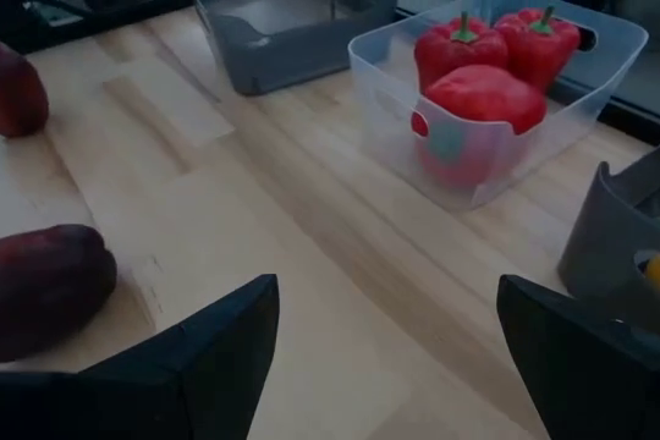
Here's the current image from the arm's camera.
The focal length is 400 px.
To reach the maroon apple at pixel (x=3, y=91), the hand has to go left.
The straight-line distance between the gripper tips and the red pepper at pixel (x=458, y=43) is 25.8cm.
The gripper's remaining advance to be level with the maroon apple at pixel (x=3, y=91) is 24.3cm.
